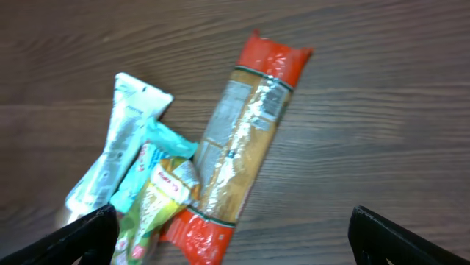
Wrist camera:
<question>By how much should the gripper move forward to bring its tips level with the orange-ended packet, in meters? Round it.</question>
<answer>0.19</answer>
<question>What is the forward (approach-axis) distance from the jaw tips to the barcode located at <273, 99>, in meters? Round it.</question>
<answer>0.21</answer>
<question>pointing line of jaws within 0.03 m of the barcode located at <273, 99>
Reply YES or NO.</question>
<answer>NO.</answer>
